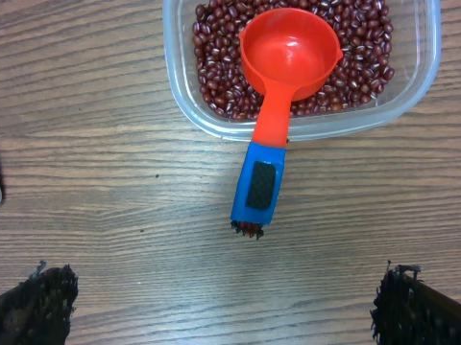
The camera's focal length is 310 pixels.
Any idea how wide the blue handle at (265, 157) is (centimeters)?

2 cm.

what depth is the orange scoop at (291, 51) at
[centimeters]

23 cm.

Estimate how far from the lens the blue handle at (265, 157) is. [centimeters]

18 cm.

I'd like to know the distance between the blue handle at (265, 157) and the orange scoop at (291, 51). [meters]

0.10 m.

